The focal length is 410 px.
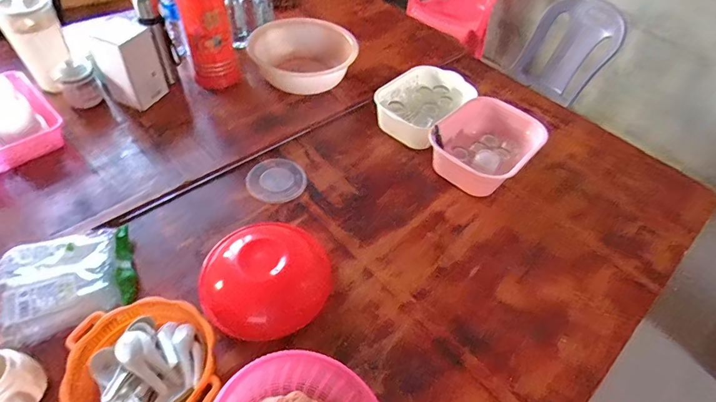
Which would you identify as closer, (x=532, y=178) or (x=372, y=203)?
(x=372, y=203)

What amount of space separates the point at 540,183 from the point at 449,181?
0.303 m

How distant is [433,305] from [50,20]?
115.9cm

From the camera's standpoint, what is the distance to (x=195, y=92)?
47.66 inches

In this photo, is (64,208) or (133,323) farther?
(64,208)

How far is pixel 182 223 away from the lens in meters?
0.928

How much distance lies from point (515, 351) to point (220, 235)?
65.8 cm

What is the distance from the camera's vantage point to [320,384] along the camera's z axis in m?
0.420

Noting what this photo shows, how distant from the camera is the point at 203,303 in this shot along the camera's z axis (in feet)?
2.481

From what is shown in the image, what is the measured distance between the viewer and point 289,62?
1.328 meters

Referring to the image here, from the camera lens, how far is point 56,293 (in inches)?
28.59

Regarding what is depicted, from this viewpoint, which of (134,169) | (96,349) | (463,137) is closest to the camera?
(96,349)

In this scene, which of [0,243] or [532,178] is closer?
[0,243]

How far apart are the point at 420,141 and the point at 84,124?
899mm

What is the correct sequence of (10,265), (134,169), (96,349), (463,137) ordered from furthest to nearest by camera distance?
(463,137) → (134,169) → (10,265) → (96,349)

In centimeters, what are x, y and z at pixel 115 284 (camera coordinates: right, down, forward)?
(-45.7, 15.7, 76.8)

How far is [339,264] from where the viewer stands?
0.864 meters

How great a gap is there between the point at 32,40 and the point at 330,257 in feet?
3.040

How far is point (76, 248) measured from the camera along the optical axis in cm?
78.3

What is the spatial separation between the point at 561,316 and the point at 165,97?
116.3 centimetres

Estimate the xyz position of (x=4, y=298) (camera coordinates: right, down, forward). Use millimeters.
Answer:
(-608, 167, 699)

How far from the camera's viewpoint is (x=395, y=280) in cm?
86.6

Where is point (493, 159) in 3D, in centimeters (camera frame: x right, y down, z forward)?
(33.7, -10.3, 101.0)
